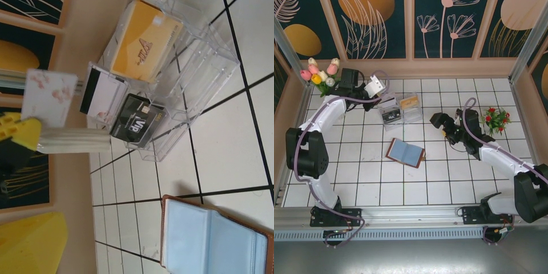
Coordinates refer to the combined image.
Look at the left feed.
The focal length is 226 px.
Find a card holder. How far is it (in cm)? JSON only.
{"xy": [217, 239], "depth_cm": 24.9}
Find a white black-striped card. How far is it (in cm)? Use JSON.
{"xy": [102, 96], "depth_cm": 32.4}
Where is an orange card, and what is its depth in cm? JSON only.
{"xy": [143, 49], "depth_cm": 25.7}
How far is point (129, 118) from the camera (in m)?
0.32
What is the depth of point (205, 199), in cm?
28.0
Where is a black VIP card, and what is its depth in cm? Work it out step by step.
Pixel: (138, 122)
Edges: (119, 111), (154, 130)
Size in the image = sqrt((154 - 119)^2 + (130 - 111)^2) = 40 px
Real size: about 5.6 cm
Depth = focal length * real size / size in the image = 226 * 5.6 / 40 = 31.6 cm
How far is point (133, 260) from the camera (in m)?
0.45
